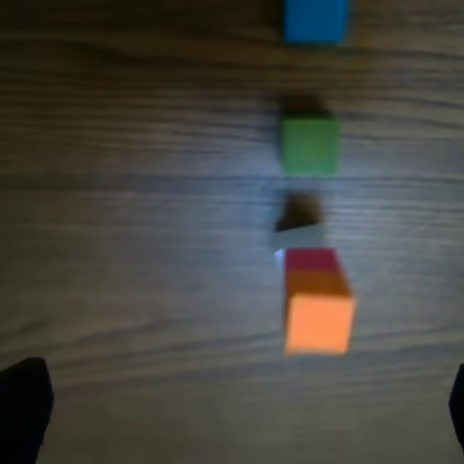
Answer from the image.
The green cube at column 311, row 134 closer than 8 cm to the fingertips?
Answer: no
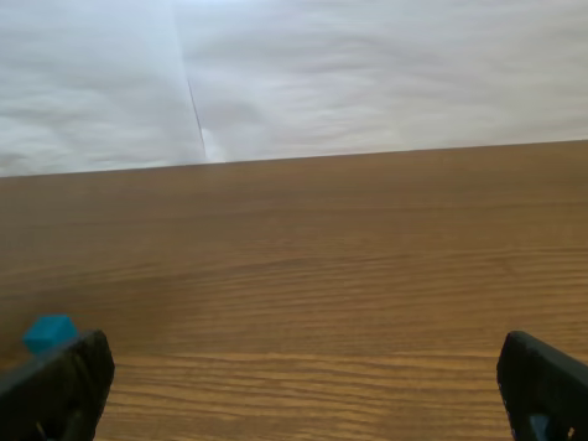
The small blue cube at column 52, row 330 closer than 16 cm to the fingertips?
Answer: no
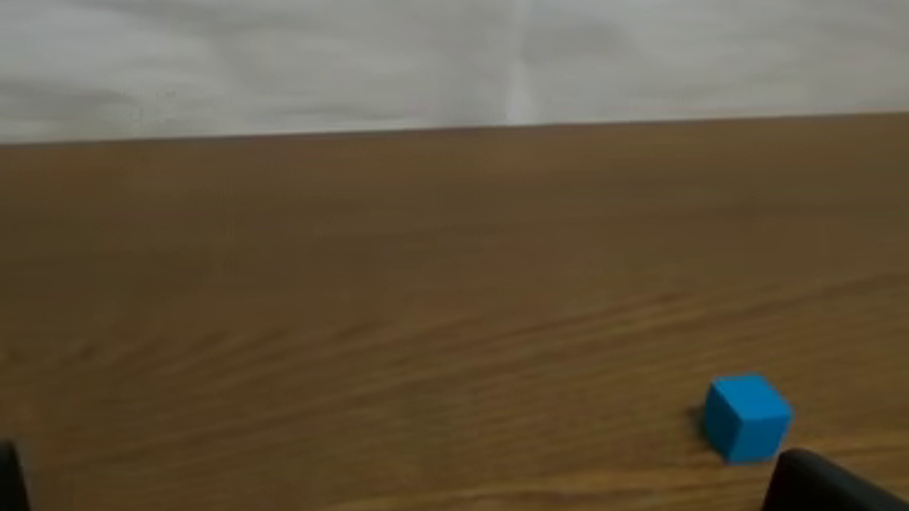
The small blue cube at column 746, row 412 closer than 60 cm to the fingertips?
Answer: yes
